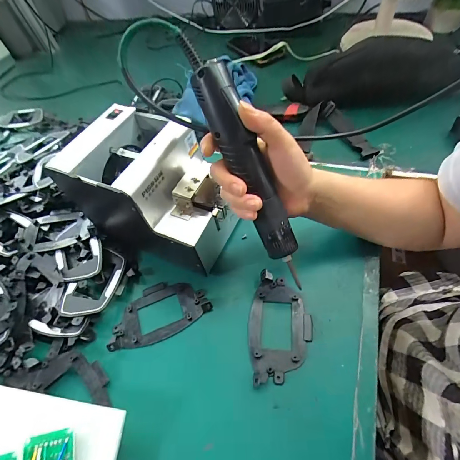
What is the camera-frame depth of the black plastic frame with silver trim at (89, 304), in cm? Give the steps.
Edges: (60, 315), (123, 257)
Actual size parallel to the image plane ≈ 11.2 cm
Apparent size = √((123 − 60)² + (315 − 257)²) = 86 px
Focal length ≈ 280 px
Depth = focal length × actual size ÷ apparent size = 280 × 11.2 ÷ 86 = 36.5 cm
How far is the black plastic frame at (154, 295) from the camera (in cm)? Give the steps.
Edges: (106, 348), (207, 298)
Actual size parallel to the image plane ≈ 13.9 cm
Apparent size = √((207 − 106)² + (348 − 298)²) = 113 px
Depth = focal length × actual size ÷ apparent size = 280 × 13.9 ÷ 113 = 34.4 cm
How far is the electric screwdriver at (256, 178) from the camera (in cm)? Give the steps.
Edges: (202, 64), (300, 287)
Actual size parallel to the image plane ≈ 23.8 cm
Apparent size = √((300 − 202)² + (287 − 64)²) = 244 px
Depth = focal length × actual size ÷ apparent size = 280 × 23.8 ÷ 244 = 27.3 cm
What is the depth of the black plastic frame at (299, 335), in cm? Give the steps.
Edges: (268, 270), (276, 384)
Actual size parallel to the image plane ≈ 13.1 cm
Apparent size = √((276 − 268)² + (384 − 270)²) = 114 px
Depth = focal length × actual size ÷ apparent size = 280 × 13.1 ÷ 114 = 32.2 cm
